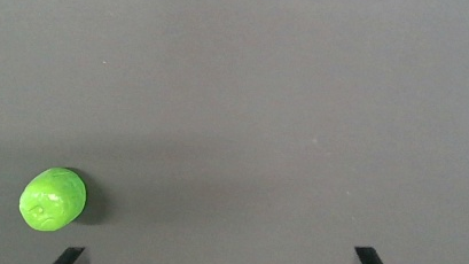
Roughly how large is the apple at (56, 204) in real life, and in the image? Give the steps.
Real size ≈ 7.3 cm
Endpoints: (36, 177), (71, 223)
Size in pixels = √((71 - 36)² + (223 - 177)²) = 58 px
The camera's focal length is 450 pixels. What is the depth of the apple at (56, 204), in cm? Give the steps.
Distance = focal length · real size / size in pixels = 450 · 7.3 / 58 = 56.6 cm
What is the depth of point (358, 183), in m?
0.597
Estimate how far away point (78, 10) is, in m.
0.564
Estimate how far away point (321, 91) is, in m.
0.575
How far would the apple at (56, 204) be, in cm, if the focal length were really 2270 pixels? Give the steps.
Distance = focal length · real size / size in pixels = 2270 · 7.3 / 58 = 285.7 cm
